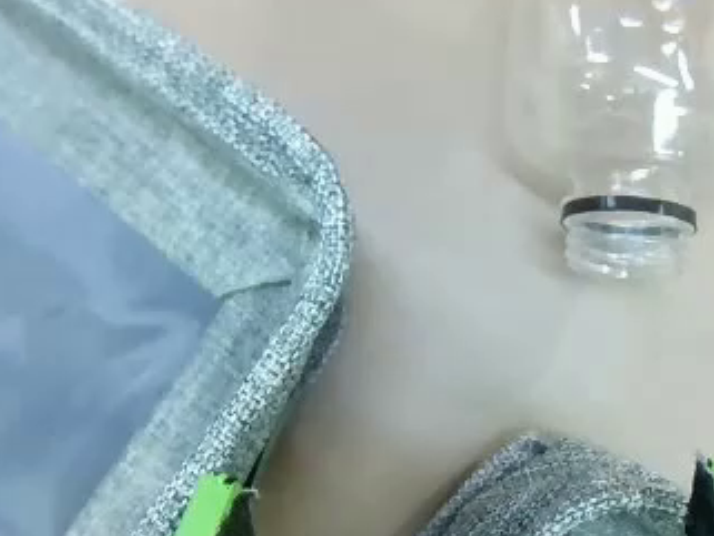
Between the point at [323, 254] and the point at [650, 448], which is further from where the shot was taken?
Answer:
point at [650, 448]
distance camera the point at [176, 187]
Give it in millimetres.
Answer:
248
Is the point at [370, 183] more than 200 mm from where the picture was taken? (Y/N)
Answer:
Y
If you measured straight from the point at [370, 305] to the point at [323, 254] with a ruler, what would you get, in millimetres?
Answer:
101
